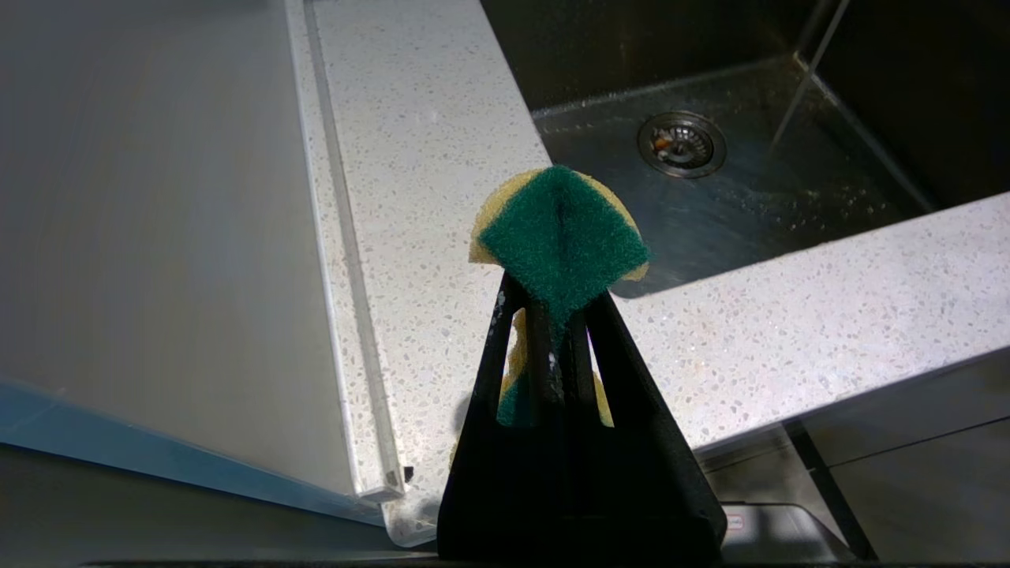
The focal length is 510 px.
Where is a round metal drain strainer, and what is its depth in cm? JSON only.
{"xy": [682, 143], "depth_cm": 69.9}
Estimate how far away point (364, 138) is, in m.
0.411
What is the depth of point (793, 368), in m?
0.314
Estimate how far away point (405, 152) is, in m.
0.402
